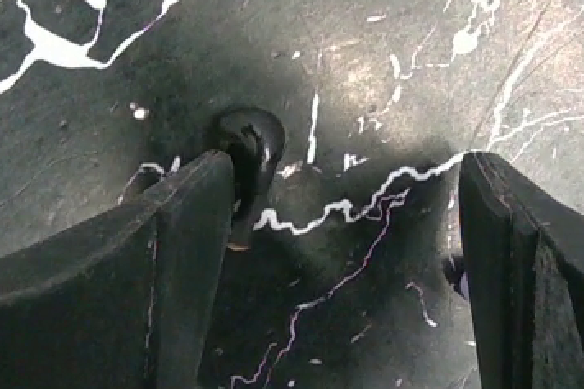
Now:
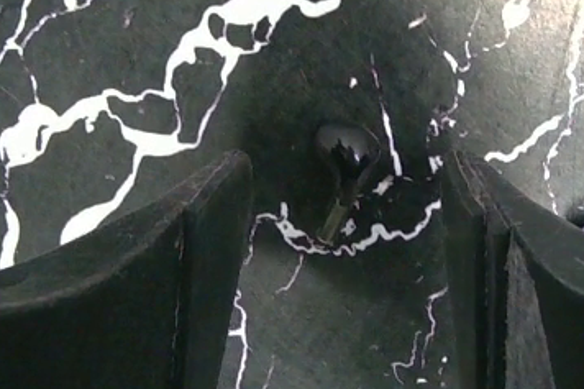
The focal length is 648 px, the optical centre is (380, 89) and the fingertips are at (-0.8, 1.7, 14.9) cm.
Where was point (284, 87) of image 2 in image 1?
[225, 37]
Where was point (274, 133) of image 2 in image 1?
[197, 81]
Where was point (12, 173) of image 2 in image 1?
out of view
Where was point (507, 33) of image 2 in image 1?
[453, 57]
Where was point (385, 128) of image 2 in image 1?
[312, 111]
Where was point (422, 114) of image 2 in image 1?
[352, 108]
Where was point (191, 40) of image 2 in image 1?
out of view
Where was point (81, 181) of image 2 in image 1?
out of view
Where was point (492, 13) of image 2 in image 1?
[445, 35]
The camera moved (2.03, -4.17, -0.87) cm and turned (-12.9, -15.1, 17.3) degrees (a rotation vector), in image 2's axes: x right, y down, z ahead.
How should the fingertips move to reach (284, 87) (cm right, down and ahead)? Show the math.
Same point in image 1: (225, 37)
Lens distortion: small
Without the rotation = (225, 37) rotated by (12.9, 15.1, -17.3) degrees = (364, -86)
Disparity in y = -86 - 87 = -173 px
Pixels from centre = -86 - 89 = -175 px
Depth = (focal length × move down - pixels from centre × move ahead) / disparity = (648 × (-4.17) - (-175) × (-0.87)) / (-173) = (-2702.16 - 152.25) / (-173) = -2854.41 / (-173) = 16.5 cm
Right of the camera = (x - centre x) × depth / focal length = (284 - 380) × 16.5 / 648 = -2.4 cm
Down from the camera = (y - centre y) × depth / focal length = (87 - 89) × 16.5 / 648 = -0.1 cm
Offset = (right, down, depth) - fingertips = (-2.4, -0.1, 16.5) - (-0.8, 1.7, 14.9) = (-1.6, -1.8, 1.6) cm
Between the fingers? no
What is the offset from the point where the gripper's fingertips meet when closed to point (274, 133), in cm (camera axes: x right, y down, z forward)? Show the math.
Same point in image 1: (197, 81)
Lens distortion: small
Without the rotation = (197, 81) rotated by (12.9, 15.1, -17.3) degrees = (353, -34)
Disparity in y = -34 - 133 = -167 px
Pixels from centre = -34 - 89 = -123 px
Depth = (focal length × move down - pixels from centre × move ahead) / disparity = (648 × (-4.17) - (-123) × (-0.87)) / (-167) = (-2702.16 - 107.01) / (-167) = -2809.17 / (-167) = 16.8 cm
Right of the camera = (x - centre x) × depth / focal length = (274 - 380) × 16.8 / 648 = -2.7 cm
Down from the camera = (y - centre y) × depth / focal length = (133 - 89) × 16.8 / 648 = 1.1 cm
Offset = (right, down, depth) - fingertips = (-2.7, 1.1, 16.8) - (-0.8, 1.7, 14.9) = (-1.9, -0.6, 1.9) cm
Between the fingers? no
